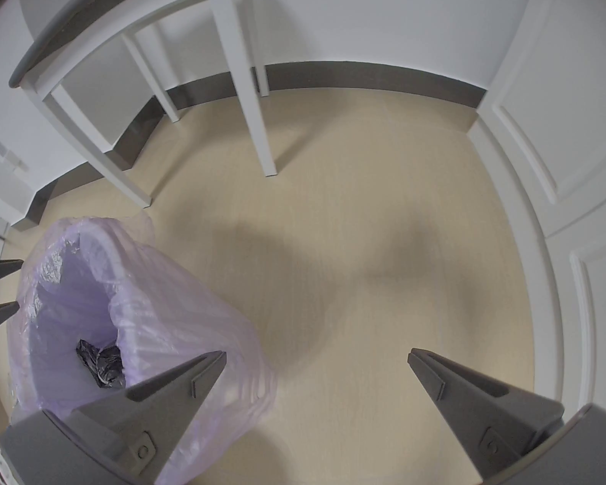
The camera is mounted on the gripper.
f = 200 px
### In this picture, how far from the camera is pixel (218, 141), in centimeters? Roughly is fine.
Close to 50cm.

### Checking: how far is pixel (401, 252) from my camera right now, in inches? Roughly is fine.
13in.

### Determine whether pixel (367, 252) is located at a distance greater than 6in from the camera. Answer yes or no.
yes

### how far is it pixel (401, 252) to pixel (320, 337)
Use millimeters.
roughly 208mm

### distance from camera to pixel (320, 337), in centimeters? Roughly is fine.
The camera is 29cm from pixel (320, 337).

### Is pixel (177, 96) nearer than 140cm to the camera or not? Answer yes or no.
yes

